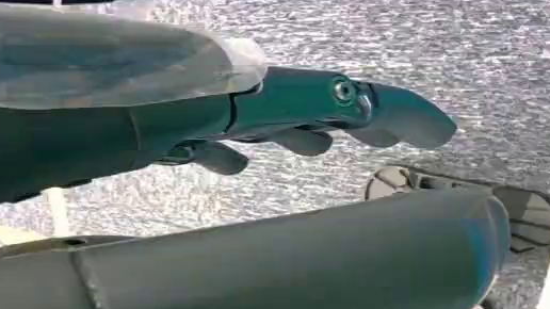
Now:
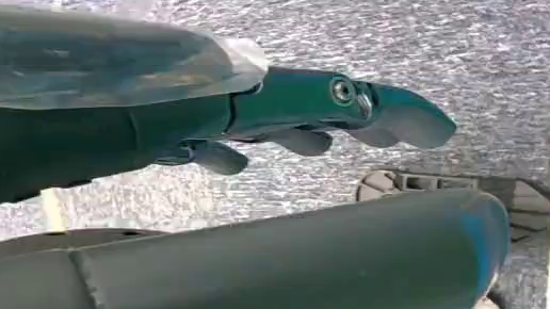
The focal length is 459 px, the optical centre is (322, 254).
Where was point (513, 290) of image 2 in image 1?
[505, 298]
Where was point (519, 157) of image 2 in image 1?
[539, 169]
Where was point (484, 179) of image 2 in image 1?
[499, 187]
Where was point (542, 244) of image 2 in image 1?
[542, 257]
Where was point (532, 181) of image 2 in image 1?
[547, 195]
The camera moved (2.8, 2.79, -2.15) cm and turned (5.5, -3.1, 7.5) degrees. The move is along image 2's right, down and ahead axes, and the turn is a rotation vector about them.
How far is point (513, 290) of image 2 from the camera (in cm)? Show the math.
Match in image 1: (505, 298)
Lens distortion: small
Corrected for the turn = (505, 298) rotated by (-5.5, 3.1, -7.5) degrees = (544, 318)
Disparity in x = 544 − 513 = 31 px
Pixels from centre = 544 − 322 = 222 px
Depth = (focal length × move right − pixels from centre × move ahead) / disparity = (459 × 2.8 − 222 × (-2.15)) / 31 = (1285.2 − (-477.3)) / 31 = 1762.5 / 31 = 56.9 cm
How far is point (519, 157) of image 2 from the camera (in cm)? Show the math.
Match in image 1: (539, 169)
Lens distortion: small
Corrected for the turn = (539, 169) rotated by (-5.5, 3.1, -7.5) degrees = (556, 183)
Disparity in x = 556 − 519 = 37 px
Pixels from centre = 556 − 322 = 234 px
Depth = (focal length × move right − pixels from centre × move ahead) / disparity = (459 × 2.8 − 234 × (-2.15)) / 37 = (1285.2 − (-503.1)) / 37 = 1788.3 / 37 = 48.3 cm
